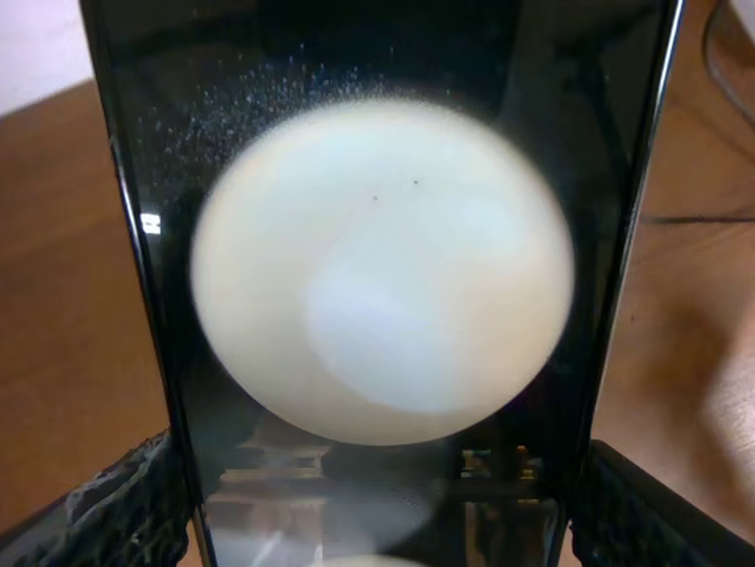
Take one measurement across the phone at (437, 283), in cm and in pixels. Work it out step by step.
Actual size ~ 7.2 cm
Opposite edges: (142, 283), (620, 283)
Size in pixels = 620 - 142 = 478 px
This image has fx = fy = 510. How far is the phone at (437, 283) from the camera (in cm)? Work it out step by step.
Distance from the camera = focal length * actual size / size in pixels = 510 * 7.2 / 478 = 7.7 cm
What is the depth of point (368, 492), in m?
0.091
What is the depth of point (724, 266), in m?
0.487
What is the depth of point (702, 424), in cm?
46.4
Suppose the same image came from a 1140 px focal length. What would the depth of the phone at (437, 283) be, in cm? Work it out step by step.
Distance from the camera = focal length * actual size / size in pixels = 1140 * 7.2 / 478 = 17.2 cm
